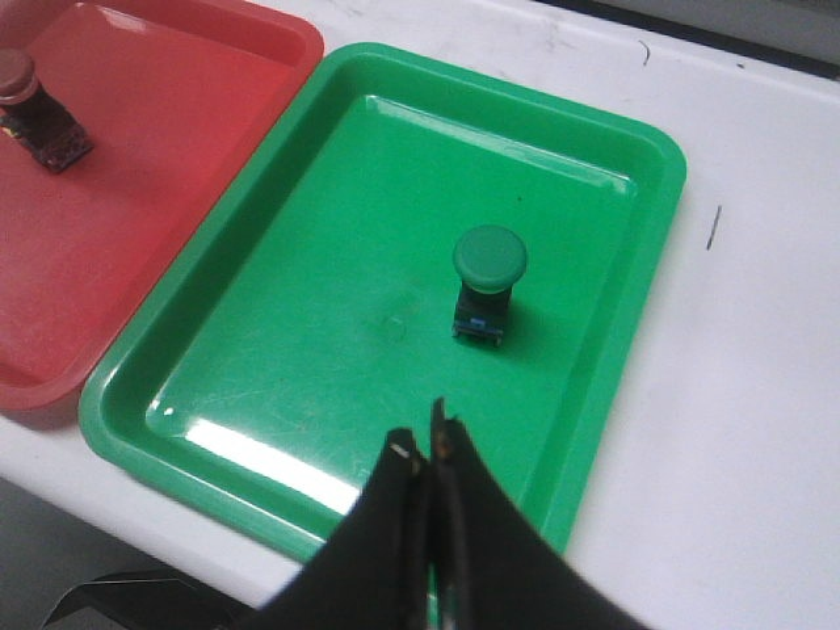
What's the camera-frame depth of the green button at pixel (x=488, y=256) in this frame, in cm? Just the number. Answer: 32.8
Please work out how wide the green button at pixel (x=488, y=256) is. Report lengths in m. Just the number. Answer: 0.036
